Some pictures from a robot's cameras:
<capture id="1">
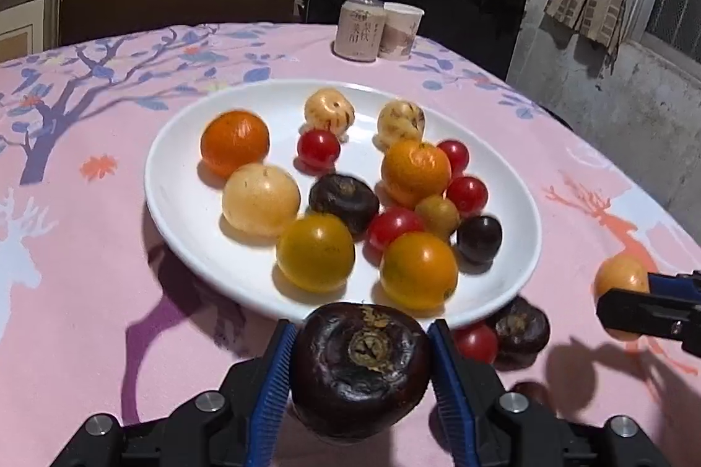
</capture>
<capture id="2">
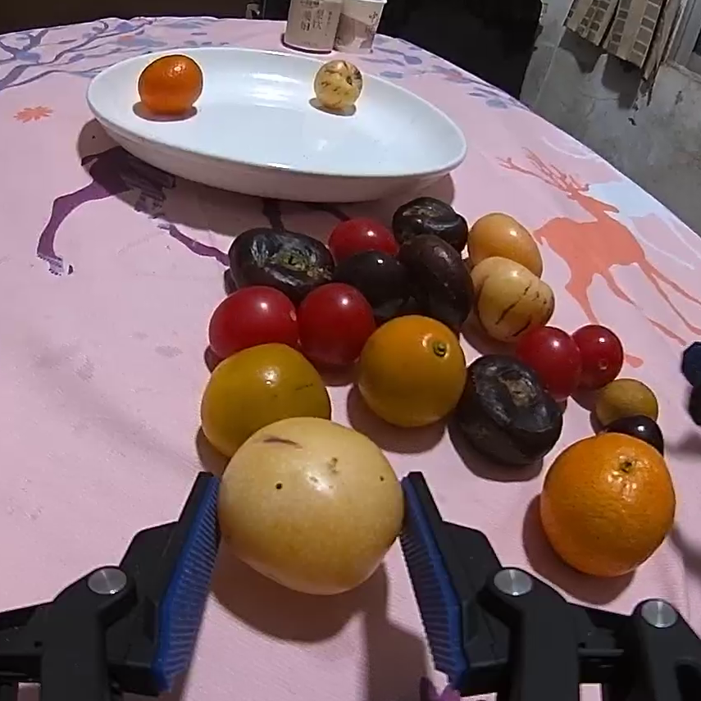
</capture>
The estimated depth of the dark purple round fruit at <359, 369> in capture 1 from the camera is 4 in.
